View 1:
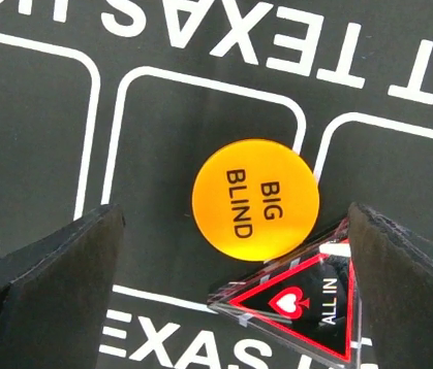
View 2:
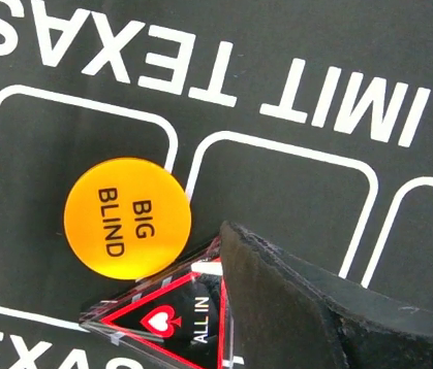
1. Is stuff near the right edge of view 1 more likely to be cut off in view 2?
no
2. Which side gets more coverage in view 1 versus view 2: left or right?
left
